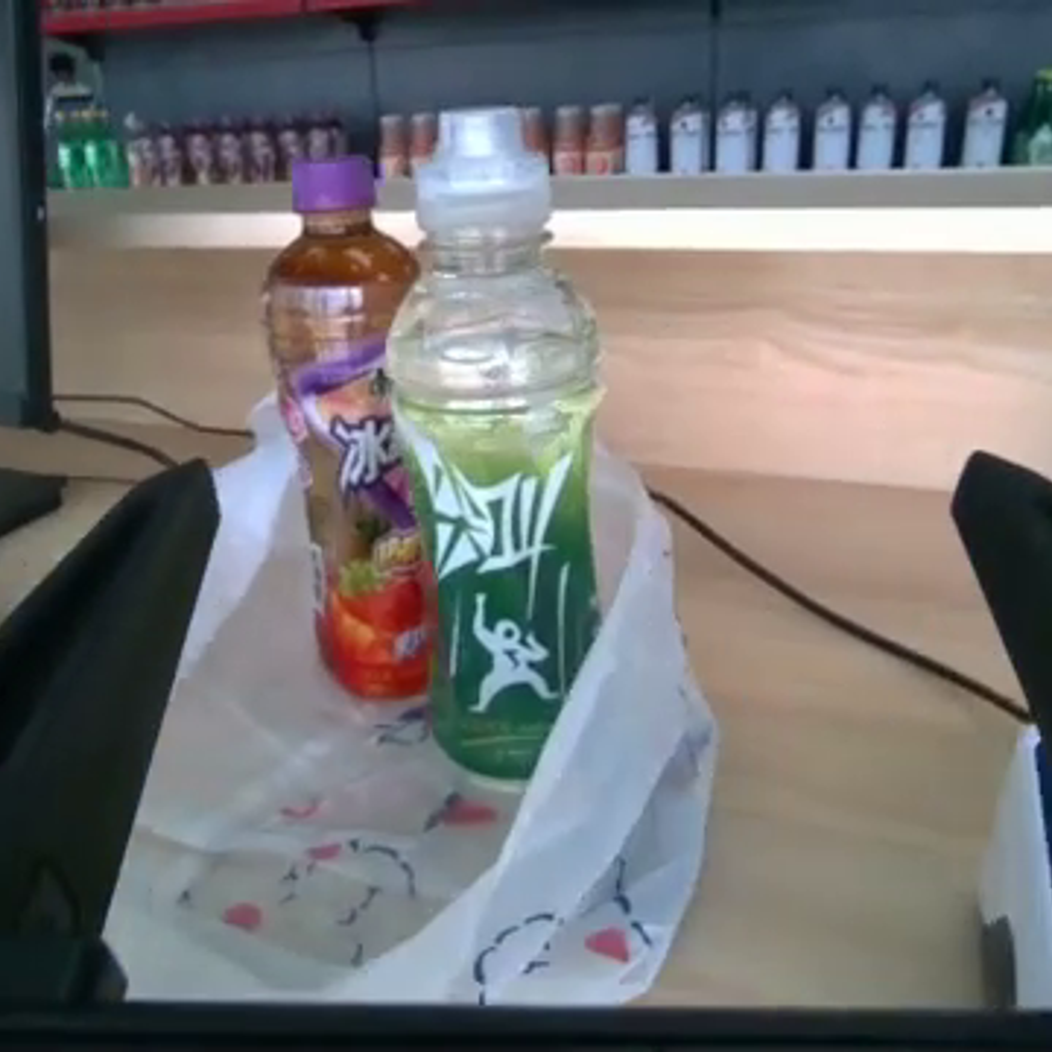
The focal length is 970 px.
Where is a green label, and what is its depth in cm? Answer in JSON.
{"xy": [498, 471], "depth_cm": 28.2}
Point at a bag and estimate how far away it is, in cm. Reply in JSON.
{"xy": [340, 875], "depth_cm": 31.9}
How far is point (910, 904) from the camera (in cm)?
29.7
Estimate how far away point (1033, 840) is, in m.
0.244
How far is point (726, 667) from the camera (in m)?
0.412
